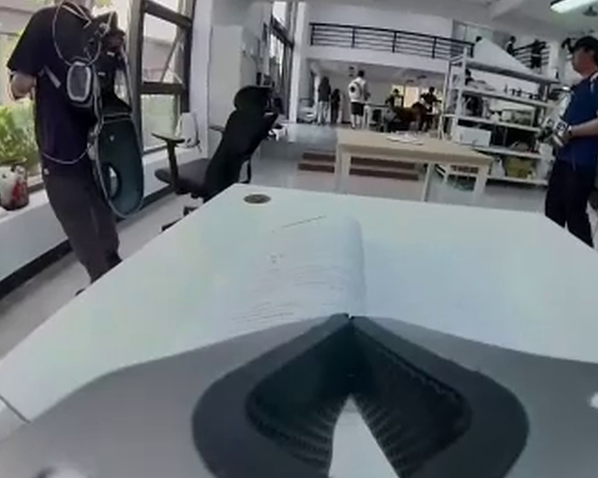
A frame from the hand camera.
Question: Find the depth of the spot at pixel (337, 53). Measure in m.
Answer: about 4.48 m

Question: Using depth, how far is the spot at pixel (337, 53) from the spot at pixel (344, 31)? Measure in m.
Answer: about 0.46 m

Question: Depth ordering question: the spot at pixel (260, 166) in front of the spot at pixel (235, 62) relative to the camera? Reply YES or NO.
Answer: NO

